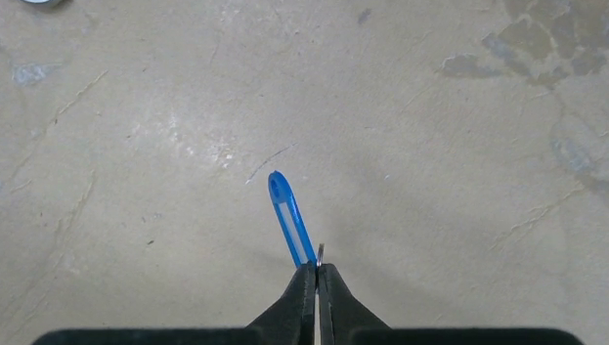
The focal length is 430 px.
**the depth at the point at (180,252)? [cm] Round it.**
24 cm

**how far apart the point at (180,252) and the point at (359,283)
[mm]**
100 mm

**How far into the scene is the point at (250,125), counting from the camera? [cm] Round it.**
24 cm

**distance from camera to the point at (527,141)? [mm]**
232 mm

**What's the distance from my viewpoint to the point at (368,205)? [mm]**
233 mm

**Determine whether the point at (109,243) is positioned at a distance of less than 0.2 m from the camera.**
no

